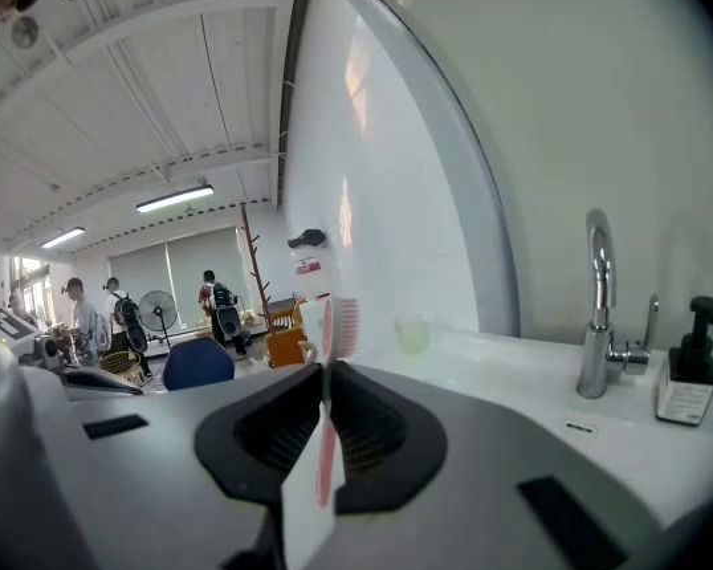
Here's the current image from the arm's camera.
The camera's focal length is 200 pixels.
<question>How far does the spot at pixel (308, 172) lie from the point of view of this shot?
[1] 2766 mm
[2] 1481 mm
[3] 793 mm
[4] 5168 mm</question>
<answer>[2]</answer>
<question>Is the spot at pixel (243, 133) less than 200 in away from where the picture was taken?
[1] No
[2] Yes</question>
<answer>[2]</answer>
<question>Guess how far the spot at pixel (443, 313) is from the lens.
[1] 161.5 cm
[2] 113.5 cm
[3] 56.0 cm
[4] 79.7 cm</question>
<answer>[3]</answer>
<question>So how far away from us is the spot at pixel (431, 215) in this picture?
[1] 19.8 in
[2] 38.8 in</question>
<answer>[1]</answer>
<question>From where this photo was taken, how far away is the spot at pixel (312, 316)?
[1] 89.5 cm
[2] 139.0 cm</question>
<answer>[2]</answer>
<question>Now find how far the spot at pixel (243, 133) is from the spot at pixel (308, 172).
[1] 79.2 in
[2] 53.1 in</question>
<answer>[2]</answer>
